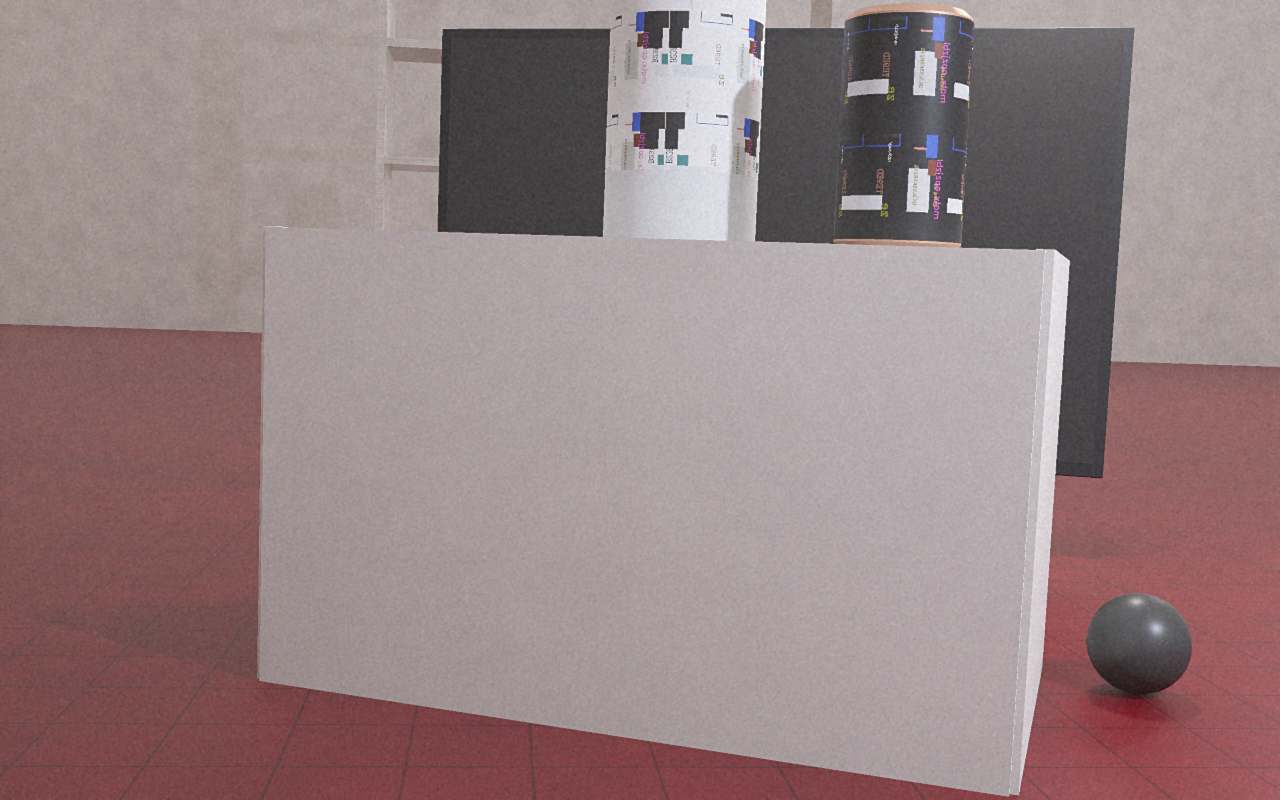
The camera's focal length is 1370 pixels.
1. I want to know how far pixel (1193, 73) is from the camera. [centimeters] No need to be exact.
447
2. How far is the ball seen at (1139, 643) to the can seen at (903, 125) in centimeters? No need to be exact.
31
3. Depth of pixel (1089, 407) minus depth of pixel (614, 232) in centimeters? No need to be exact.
38
